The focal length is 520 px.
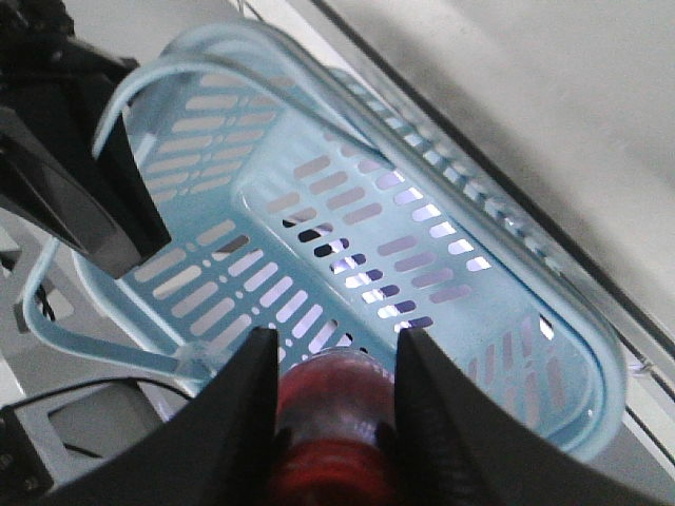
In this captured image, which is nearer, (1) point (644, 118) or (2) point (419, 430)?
(2) point (419, 430)

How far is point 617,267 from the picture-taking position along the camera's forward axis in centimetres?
29.2

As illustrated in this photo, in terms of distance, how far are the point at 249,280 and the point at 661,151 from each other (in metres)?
0.273

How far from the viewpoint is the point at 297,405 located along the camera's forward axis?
0.305 ft

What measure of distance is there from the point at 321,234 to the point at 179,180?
121 mm

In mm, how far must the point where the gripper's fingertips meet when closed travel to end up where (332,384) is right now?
11

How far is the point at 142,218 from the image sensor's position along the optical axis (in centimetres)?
20.6

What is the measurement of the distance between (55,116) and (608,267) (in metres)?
0.280

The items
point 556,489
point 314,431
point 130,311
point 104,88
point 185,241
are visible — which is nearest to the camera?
point 556,489

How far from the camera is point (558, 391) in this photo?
10.86 inches

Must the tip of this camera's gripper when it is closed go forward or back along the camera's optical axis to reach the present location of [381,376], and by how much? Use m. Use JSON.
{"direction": "back", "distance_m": 0.024}

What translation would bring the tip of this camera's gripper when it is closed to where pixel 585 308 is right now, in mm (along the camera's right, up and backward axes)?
(106, 0, -102)

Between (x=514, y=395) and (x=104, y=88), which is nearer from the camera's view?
(x=104, y=88)

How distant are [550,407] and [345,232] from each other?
0.191m

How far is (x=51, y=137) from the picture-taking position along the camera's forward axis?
0.611 ft

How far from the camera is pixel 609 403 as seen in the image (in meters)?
0.224

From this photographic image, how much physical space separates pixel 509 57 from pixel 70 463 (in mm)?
418

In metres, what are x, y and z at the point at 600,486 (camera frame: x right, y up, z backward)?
(0.031, -0.030, -0.062)

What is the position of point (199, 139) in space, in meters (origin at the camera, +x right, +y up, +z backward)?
(-0.082, 0.059, -0.317)

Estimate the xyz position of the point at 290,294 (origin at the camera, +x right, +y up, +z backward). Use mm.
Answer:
(-35, -44, -399)

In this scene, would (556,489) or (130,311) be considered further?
(130,311)

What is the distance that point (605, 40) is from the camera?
0.306 meters

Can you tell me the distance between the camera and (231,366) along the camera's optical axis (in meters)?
0.096

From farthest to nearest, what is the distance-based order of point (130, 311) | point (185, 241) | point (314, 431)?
point (185, 241) → point (130, 311) → point (314, 431)

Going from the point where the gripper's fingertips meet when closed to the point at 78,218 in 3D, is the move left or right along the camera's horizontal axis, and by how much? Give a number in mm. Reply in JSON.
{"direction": "left", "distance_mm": 96}

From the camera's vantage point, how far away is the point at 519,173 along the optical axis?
0.314 meters

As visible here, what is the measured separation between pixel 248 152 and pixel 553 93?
211mm
